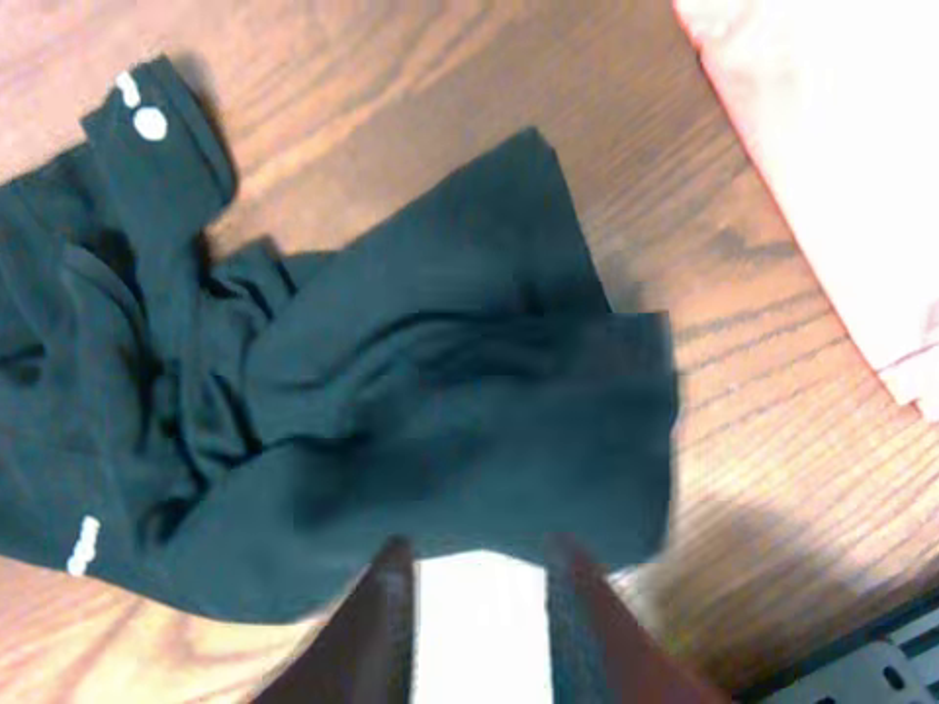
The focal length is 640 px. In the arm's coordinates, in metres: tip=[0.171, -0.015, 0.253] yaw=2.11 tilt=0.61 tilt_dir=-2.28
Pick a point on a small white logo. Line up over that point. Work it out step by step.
Small white logo: pixel (87, 540)
Going straight down, the gripper lands at: (577, 484)
Offset right in the image ≈ -0.300 m
Offset up in the image ≈ -0.042 m
Image right, in the arm's axes = (cos(yaw), sin(yaw)) = (cos(2.11), sin(2.11)) = (-0.513, 0.858)
Image up, in the arm's axes = (-sin(yaw), cos(yaw)) = (-0.858, -0.513)
Move = offset right · image right + offset up · image up = -0.300 · (-0.513, 0.858) + (-0.042) · (-0.858, -0.513) = (0.190, -0.236) m
Goal = tip + move = (0.171, -0.015) + (0.190, -0.236) = (0.361, -0.251) m
Distance to move = √(0.190² + (-0.236)²) = 0.303 m
Already lined up (within 0.02 m)? 0.303 ≥ 0.02, so no
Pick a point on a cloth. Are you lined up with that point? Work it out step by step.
Cloth: pixel (918, 110)
Going straight down, the gripper lands at: (577, 484)
Offset right in the image ≈ 0.182 m
Offset up in the image ≈ 0.197 m
Image right, in the arm's axes = (cos(yaw), sin(yaw)) = (cos(2.11), sin(2.11)) = (-0.513, 0.858)
Image up, in the arm's axes = (-sin(yaw), cos(yaw)) = (-0.858, -0.513)
Move = offset right · image right + offset up · image up = 0.182 · (-0.513, 0.858) + 0.197 · (-0.858, -0.513) = (-0.262, 0.055) m
Goal = tip + move = (0.171, -0.015) + (-0.262, 0.055) = (-0.091, 0.040) m
Distance to move = √((-0.262)² + 0.055²) = 0.268 m
Lined up (within 0.02 m)? 0.268 ≥ 0.02, so no
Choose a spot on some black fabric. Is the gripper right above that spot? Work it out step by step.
Black fabric: pixel (278, 409)
Going straight down, the gripper lands at: (577, 484)
Offset right in the image ≈ -0.170 m
Offset up in the image ≈ 0.039 m
Image right, in the arm's axes = (cos(yaw), sin(yaw)) = (cos(2.11), sin(2.11)) = (-0.513, 0.858)
Image up, in the arm's axes = (-sin(yaw), cos(yaw)) = (-0.858, -0.513)
Move = offset right · image right + offset up · image up = -0.170 · (-0.513, 0.858) + 0.039 · (-0.858, -0.513) = (0.054, -0.166) m
Goal = tip + move = (0.171, -0.015) + (0.054, -0.166) = (0.225, -0.181) m
Distance to move = √(0.054² + (-0.166)²) = 0.175 m
Lined up (within 0.02 m)? 0.175 ≥ 0.02, so no
